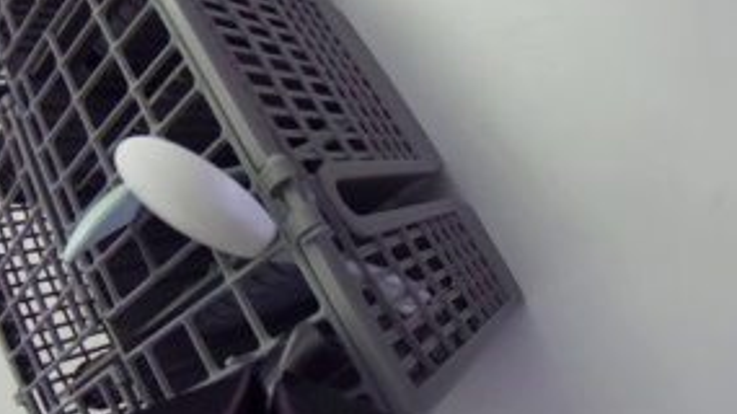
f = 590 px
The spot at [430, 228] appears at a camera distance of 17.6 centimetres.
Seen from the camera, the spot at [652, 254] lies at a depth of 19.6 centimetres.
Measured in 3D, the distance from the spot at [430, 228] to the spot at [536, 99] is 7.4 centimetres.
